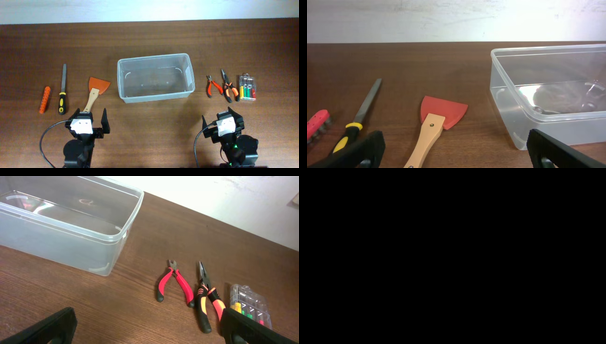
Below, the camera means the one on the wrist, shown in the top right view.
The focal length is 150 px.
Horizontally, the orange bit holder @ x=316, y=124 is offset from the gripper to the left.
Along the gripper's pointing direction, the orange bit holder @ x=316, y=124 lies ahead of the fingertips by 13.3cm.
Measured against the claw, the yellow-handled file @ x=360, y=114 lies left.
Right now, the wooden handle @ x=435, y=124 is 18.1cm from the gripper tips.
